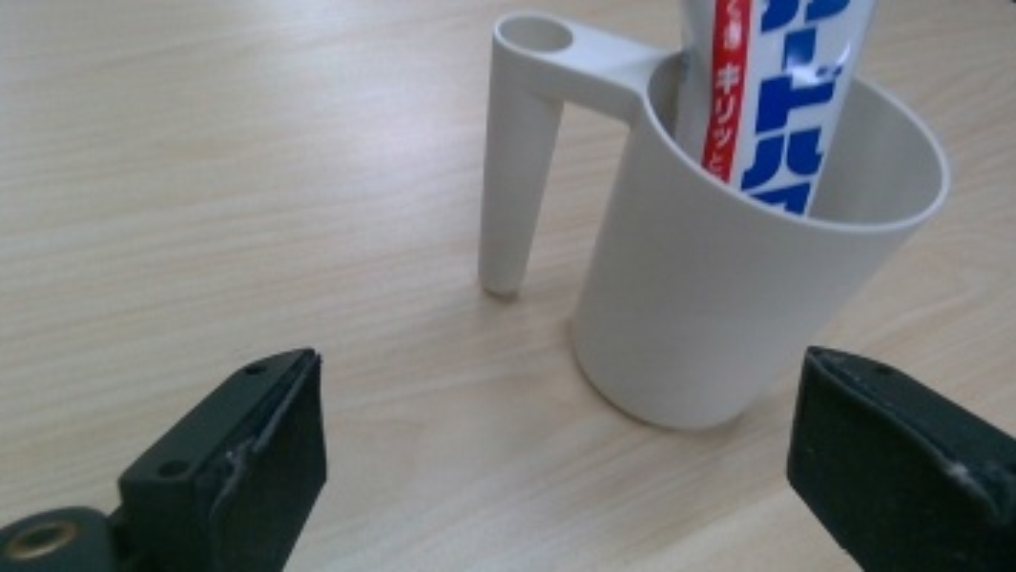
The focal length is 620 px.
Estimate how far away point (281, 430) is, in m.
0.082
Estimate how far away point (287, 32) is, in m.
0.329
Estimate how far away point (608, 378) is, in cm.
20.4
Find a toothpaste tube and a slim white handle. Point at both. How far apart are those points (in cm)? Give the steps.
Toothpaste tube: at (771, 50), depth ≈ 13.7 cm
Slim white handle: at (559, 64), depth ≈ 15.4 cm
Difference across the image ≈ 4.6 cm
Depth difference = 15.4 - 13.7 = 1.7 cm
Total distance = √(difference across the image² + depth difference²) = √(4.6² + 1.7²) = 4.9 cm
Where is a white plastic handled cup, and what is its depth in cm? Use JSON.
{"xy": [725, 275], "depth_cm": 14.8}
